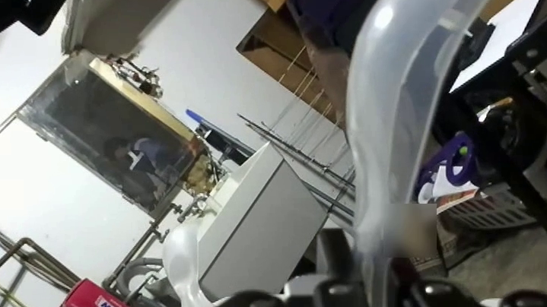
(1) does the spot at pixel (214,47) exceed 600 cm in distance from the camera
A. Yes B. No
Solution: B
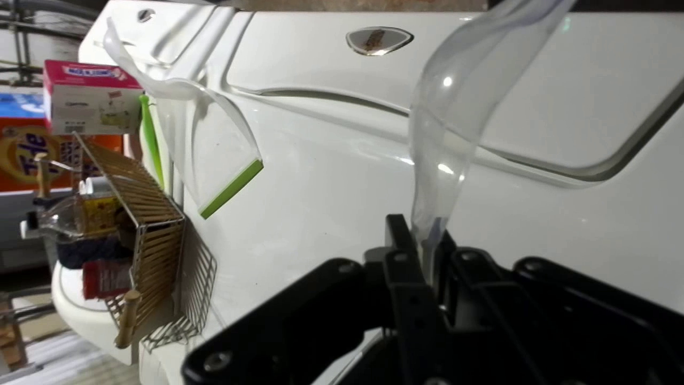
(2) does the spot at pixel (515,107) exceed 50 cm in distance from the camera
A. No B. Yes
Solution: A
